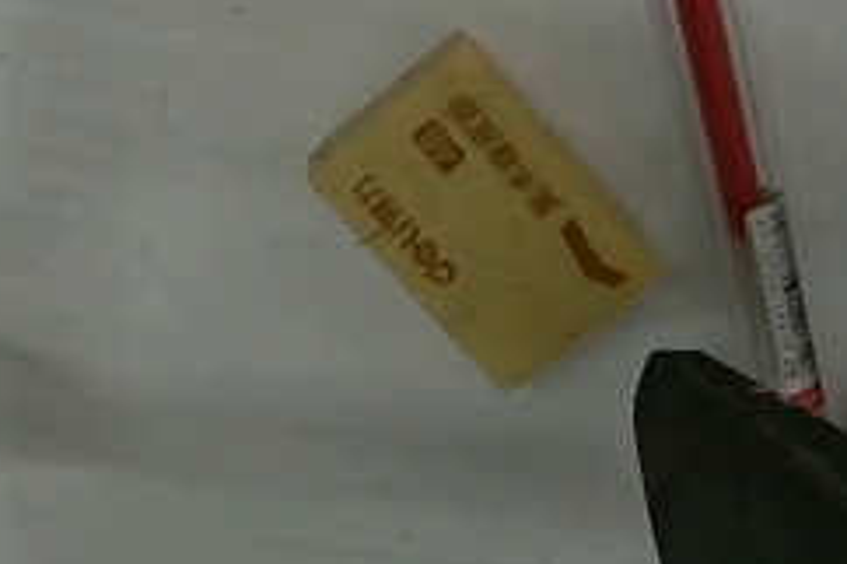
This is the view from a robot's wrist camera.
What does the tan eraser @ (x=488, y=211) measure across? about 0.022 meters
